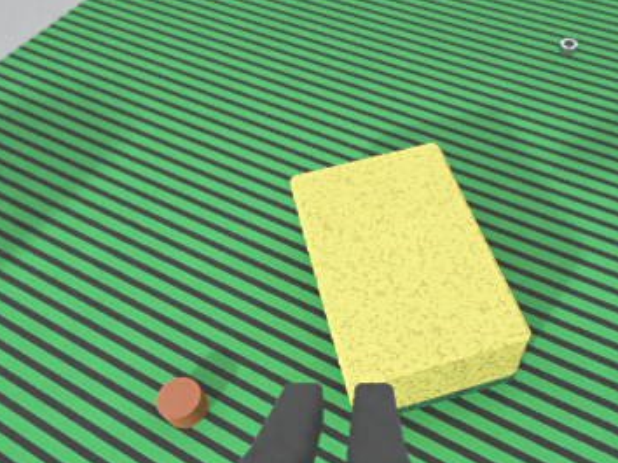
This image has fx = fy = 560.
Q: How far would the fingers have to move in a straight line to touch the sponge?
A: About 9.9 centimeters.
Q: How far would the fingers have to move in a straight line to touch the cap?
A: About 12.3 centimeters.
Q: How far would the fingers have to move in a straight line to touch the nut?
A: About 31.8 centimeters.
